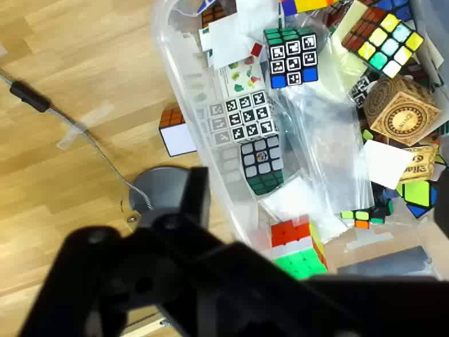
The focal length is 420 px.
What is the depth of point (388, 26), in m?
0.45
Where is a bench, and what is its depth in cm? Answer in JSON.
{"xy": [24, 245], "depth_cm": 81.6}
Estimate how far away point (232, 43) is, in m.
0.50
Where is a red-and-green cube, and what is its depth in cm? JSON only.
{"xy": [299, 248], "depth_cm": 52.8}
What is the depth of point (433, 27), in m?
0.49
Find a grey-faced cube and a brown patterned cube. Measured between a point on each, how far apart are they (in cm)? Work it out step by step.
Grey-faced cube: pixel (261, 156), depth ≈ 53.4 cm
Brown patterned cube: pixel (405, 113), depth ≈ 48.6 cm
Gap in the image plane ≈ 17.3 cm
Depth gap = 53.4 - 48.6 = 4.8 cm
Total distance = √(gap in the image plane² + depth gap²) = √(17.3² + 4.8²) = 18.0 cm
